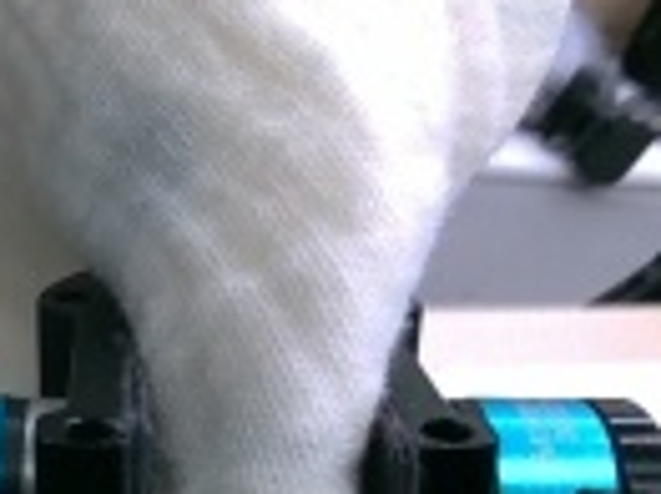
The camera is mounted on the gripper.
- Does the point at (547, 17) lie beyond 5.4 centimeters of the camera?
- Yes
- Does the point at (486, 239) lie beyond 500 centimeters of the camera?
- No
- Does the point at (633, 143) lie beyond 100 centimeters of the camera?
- Yes
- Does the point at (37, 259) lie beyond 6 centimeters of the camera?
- Yes
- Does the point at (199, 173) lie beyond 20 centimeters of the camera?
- No
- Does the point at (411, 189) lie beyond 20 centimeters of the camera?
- No
